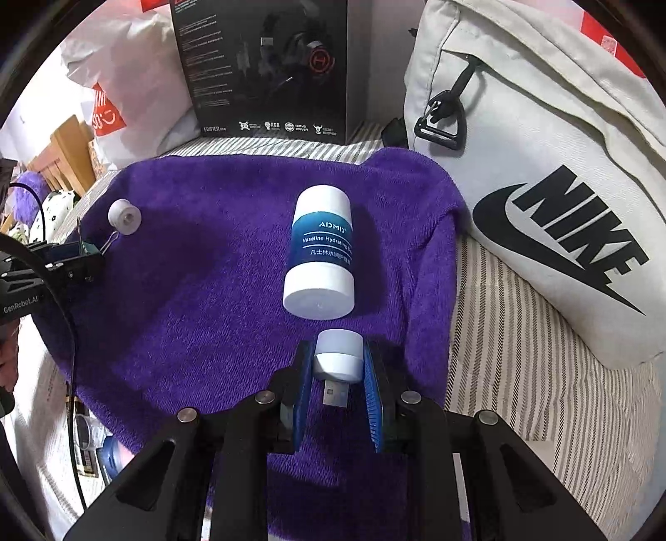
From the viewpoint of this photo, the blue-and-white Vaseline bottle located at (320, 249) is 12.3 cm away.
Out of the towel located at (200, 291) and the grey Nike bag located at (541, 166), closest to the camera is the grey Nike bag.
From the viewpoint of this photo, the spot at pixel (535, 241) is 12.3 cm away.
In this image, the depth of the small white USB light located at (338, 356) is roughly 10.5 cm.
